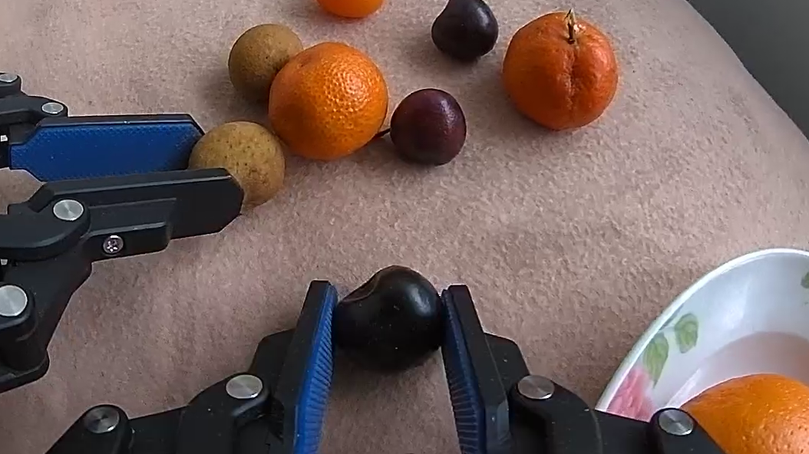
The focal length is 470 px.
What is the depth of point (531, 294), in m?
0.134
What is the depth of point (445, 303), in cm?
11.2
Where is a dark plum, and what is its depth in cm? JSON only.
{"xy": [387, 330], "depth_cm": 10.9}
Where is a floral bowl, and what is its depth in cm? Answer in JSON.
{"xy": [763, 307], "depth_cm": 11.1}
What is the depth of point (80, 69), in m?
0.163
